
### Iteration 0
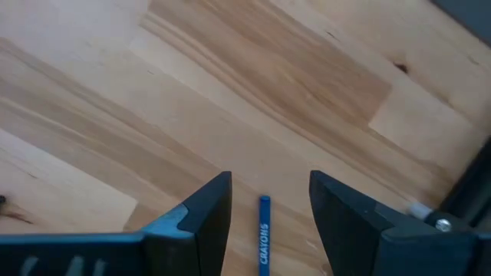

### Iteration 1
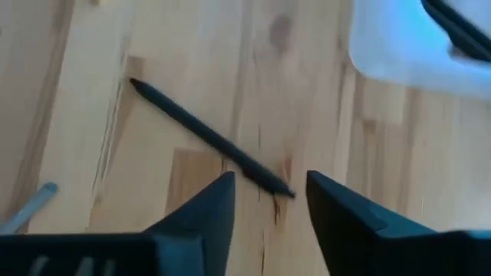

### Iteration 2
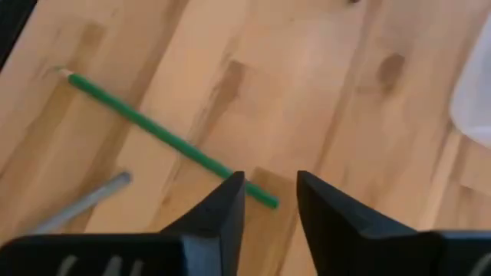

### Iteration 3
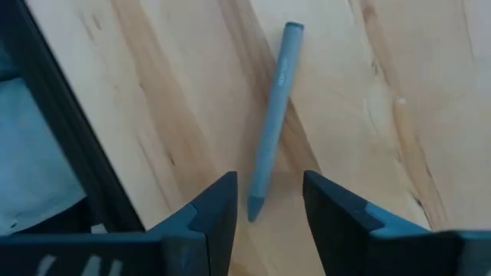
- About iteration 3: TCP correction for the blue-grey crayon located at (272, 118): 0.1cm left; 2.7cm up.
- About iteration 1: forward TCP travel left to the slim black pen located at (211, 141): 7.4cm.
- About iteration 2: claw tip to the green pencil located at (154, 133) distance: 9.4cm.
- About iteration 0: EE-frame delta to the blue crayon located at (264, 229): 0.0cm left; 7.7cm down; 5.9cm forward.
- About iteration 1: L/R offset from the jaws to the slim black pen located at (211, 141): 3.9cm left.
